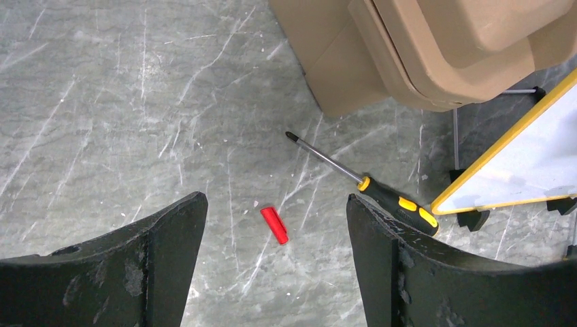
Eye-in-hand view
**Question:** Which of these two is further from the camera: the point at [361, 67], the point at [235, 245]?
**Answer:** the point at [235, 245]

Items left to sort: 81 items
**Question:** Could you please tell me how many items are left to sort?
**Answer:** 81 items

**Question:** Quick check: how far is the red marker cap @ [274, 225] from the point at [369, 240]?
**Answer:** 20.0 cm

**Question:** Say the depth of the point at [360, 26].
**Answer:** 16.4 cm

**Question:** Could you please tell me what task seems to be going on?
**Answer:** The gripper seems to be about to pick up a small item from the surface.

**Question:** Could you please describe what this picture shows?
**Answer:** A black two-fingered gripper is above a grey marbled surface with a screwdriver, a small red object, brown plastic containers and a white panel with a yellow edge.

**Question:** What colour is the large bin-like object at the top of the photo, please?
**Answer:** It is brown.

